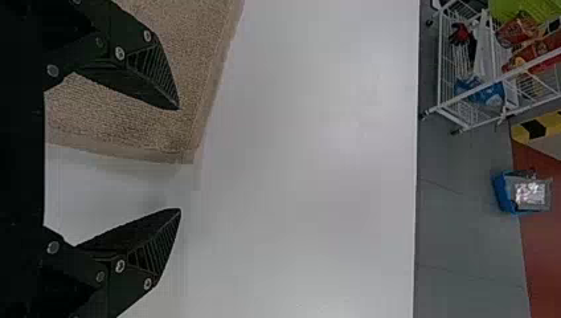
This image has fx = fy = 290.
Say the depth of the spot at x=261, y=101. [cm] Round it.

25 centimetres.

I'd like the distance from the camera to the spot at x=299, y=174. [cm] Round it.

25 centimetres.

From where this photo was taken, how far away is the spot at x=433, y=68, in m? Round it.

1.68 metres.

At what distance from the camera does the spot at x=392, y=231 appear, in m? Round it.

0.27 metres.

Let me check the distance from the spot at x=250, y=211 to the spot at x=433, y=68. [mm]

1805 millimetres.

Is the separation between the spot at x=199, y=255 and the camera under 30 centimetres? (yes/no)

Yes.

